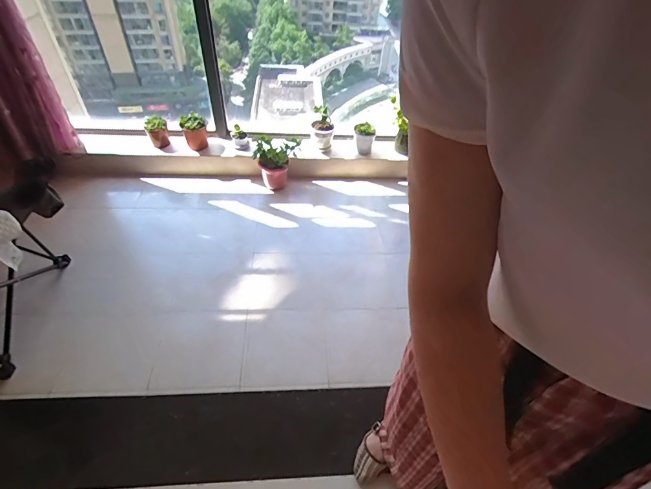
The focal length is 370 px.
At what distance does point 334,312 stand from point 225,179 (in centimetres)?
97.2

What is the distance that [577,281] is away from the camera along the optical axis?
0.233 m

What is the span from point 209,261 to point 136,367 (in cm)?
48.5

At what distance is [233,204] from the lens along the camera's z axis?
6.076 ft

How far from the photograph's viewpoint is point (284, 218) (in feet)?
5.898

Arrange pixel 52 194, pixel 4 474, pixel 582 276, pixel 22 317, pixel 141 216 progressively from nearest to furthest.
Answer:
pixel 582 276 < pixel 4 474 < pixel 52 194 < pixel 22 317 < pixel 141 216

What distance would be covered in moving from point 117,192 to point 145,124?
36.7 centimetres

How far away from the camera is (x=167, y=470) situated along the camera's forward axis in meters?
1.021

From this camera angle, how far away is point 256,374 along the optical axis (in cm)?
122.0

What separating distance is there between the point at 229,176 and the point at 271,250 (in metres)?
0.568

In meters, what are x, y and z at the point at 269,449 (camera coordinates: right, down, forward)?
(-0.163, 0.595, 1.075)

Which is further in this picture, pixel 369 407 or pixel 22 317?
pixel 22 317

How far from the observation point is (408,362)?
0.635 meters

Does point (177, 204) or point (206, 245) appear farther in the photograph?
point (177, 204)

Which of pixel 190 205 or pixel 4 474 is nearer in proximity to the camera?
pixel 4 474

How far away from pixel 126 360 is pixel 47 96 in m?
1.159

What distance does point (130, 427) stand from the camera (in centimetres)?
108.1

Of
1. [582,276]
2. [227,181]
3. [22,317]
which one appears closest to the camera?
[582,276]

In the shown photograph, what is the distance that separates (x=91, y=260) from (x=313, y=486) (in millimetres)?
1224

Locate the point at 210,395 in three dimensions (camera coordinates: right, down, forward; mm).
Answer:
(-363, 477, 1173)

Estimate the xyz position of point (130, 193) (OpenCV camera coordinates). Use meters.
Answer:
(-0.957, -0.250, 1.811)

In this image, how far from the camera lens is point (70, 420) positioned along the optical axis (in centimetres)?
109.0

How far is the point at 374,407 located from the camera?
1183 millimetres
